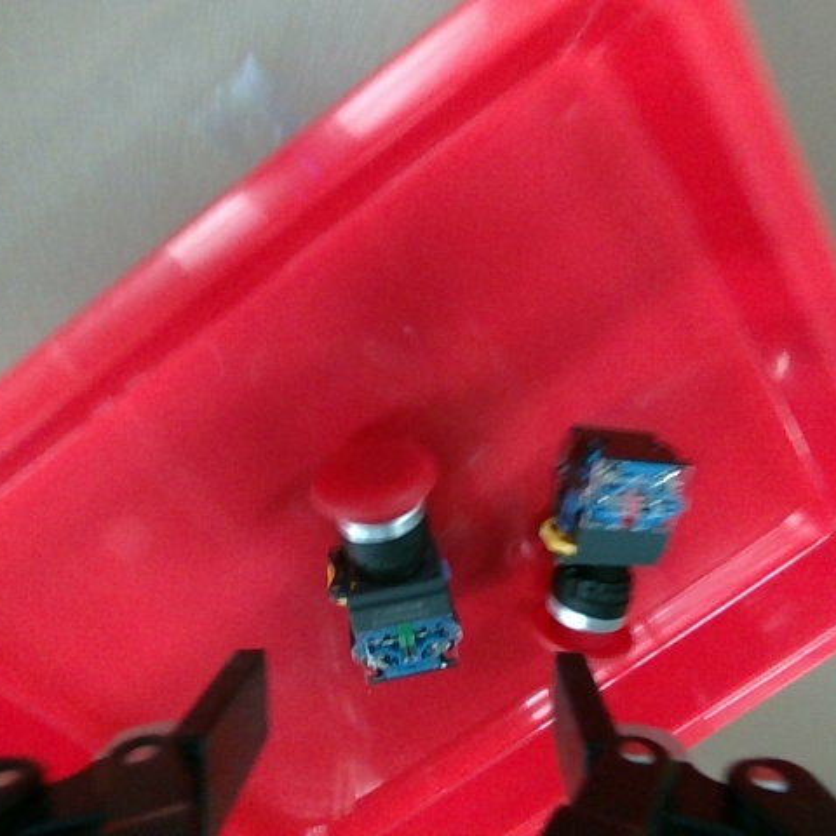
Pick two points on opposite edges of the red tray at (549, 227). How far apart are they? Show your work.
True span ≈ 31.6 cm
Edges: (9, 751), (820, 216)
Apparent span = √((820 − 9)² + (751 − 216)²) = 972 px
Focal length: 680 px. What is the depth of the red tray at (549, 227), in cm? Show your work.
Distance = focal length × true span ÷ apparent span = 680 × 31.6 ÷ 972 = 22.1 cm
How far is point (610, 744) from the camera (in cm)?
11.5
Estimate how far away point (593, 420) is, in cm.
23.6
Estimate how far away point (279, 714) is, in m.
0.26
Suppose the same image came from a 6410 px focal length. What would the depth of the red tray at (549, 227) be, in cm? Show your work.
Distance = focal length × true span ÷ apparent span = 6410 × 31.6 ÷ 972 = 208.4 cm
